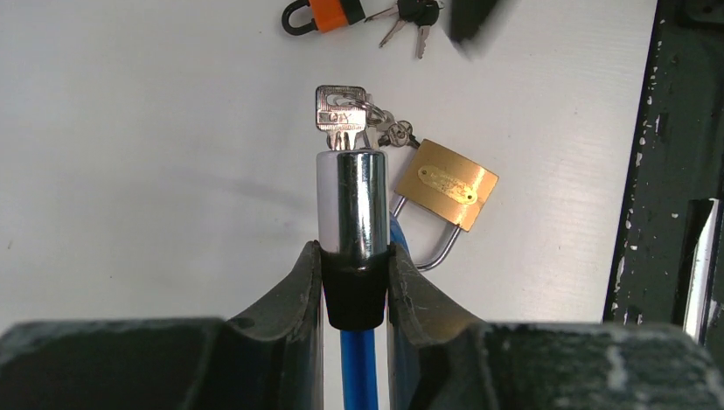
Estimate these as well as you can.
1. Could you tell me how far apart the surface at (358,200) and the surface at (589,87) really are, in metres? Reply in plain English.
Roughly 0.276 m.
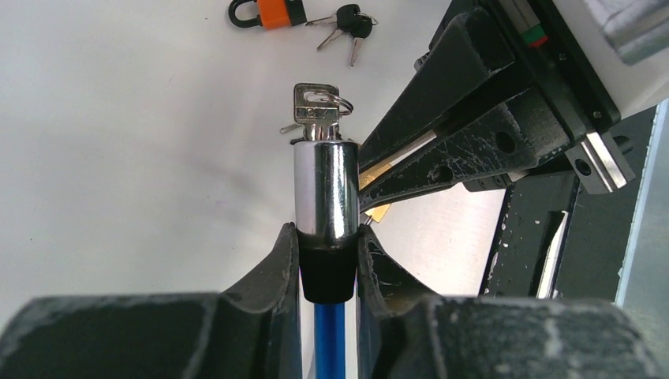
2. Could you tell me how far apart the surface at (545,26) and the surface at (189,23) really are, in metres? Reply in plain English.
Roughly 0.332 m.
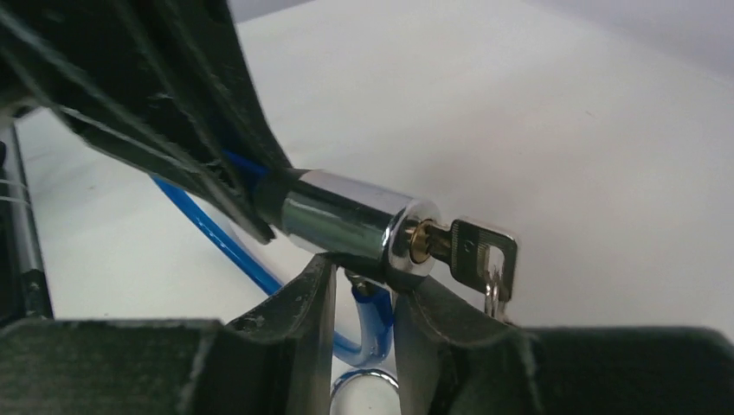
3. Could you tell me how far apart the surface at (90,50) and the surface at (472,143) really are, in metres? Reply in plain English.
Roughly 0.345 m.
